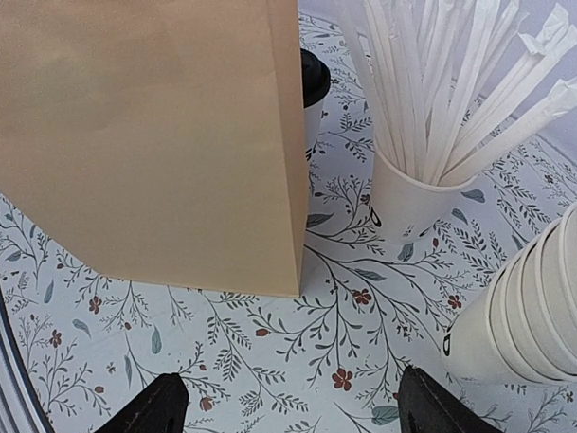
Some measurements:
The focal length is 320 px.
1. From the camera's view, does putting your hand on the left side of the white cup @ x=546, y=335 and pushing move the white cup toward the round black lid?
no
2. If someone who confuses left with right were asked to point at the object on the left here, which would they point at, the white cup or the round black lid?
the white cup
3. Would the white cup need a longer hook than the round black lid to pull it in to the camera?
no
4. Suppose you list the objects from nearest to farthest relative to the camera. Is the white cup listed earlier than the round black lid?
yes
